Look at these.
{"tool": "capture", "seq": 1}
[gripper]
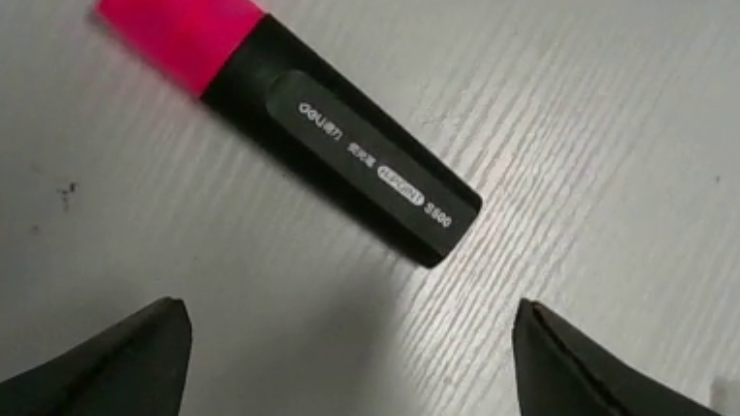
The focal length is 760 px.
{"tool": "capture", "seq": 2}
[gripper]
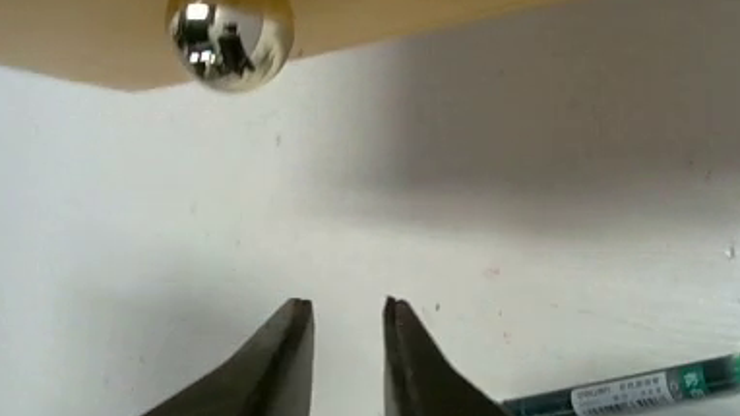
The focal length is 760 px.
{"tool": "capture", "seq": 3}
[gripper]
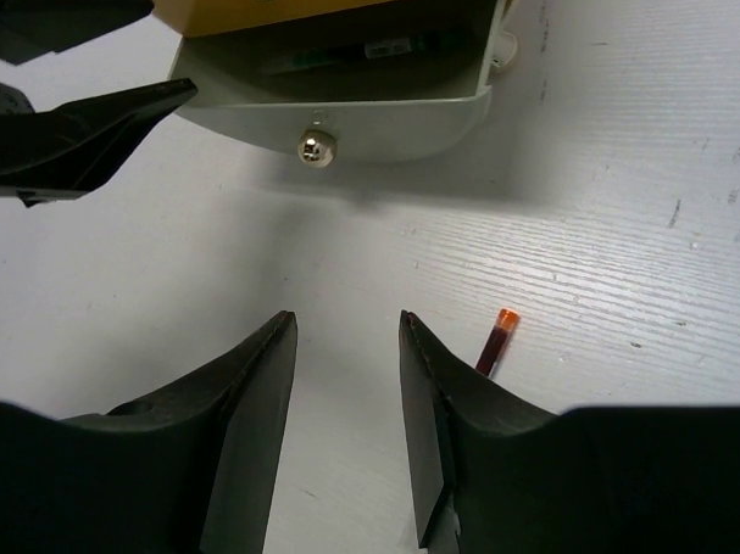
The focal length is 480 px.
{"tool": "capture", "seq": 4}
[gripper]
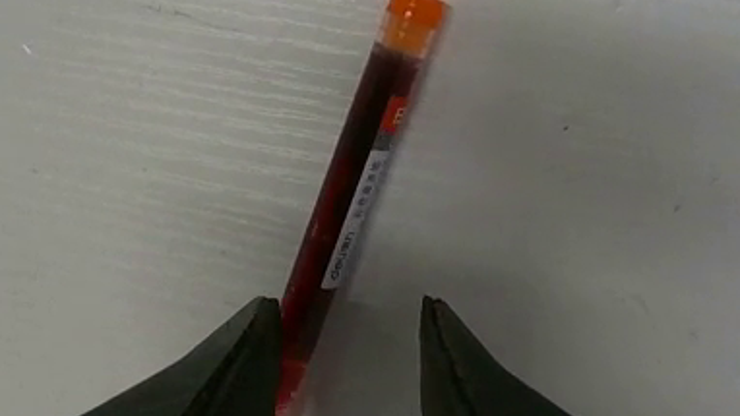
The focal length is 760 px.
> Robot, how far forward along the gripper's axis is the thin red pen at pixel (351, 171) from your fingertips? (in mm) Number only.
19
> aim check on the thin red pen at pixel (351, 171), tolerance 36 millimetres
yes
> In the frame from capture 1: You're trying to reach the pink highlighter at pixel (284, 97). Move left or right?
left
